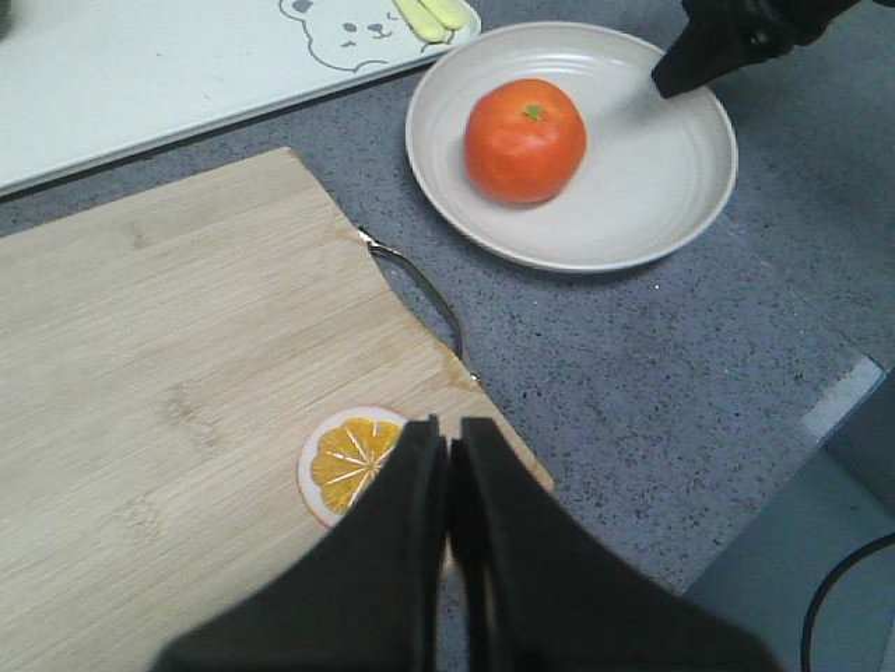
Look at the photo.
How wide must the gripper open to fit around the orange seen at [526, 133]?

The real width of the orange seen at [526, 133] is roughly 6.9 cm.

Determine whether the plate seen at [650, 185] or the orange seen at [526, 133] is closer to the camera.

Of the plate seen at [650, 185] and the orange seen at [526, 133], the lower depth value goes to the orange.

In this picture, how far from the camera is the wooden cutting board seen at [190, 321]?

The camera is separated from the wooden cutting board seen at [190, 321] by 31.7 cm.

